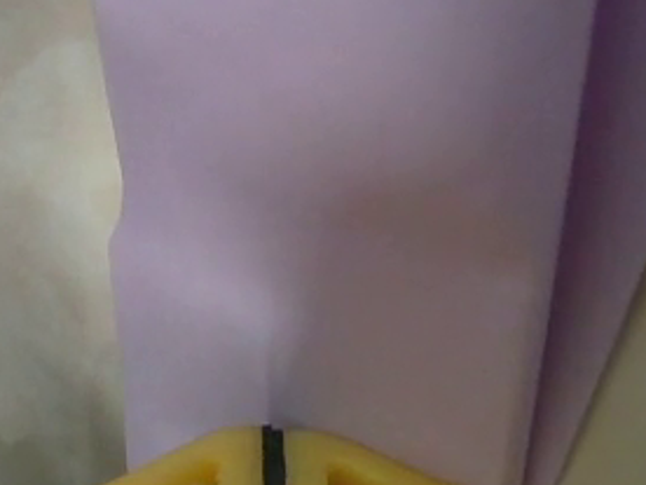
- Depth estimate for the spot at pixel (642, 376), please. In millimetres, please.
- Maybe 67 millimetres.
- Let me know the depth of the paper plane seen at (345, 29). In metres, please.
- 0.068 metres.
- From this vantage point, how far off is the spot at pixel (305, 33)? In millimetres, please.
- Around 71 millimetres.
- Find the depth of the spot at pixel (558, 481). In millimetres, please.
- Its depth is about 75 millimetres.
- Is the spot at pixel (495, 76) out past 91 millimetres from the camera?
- no
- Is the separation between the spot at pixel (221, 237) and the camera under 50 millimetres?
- no
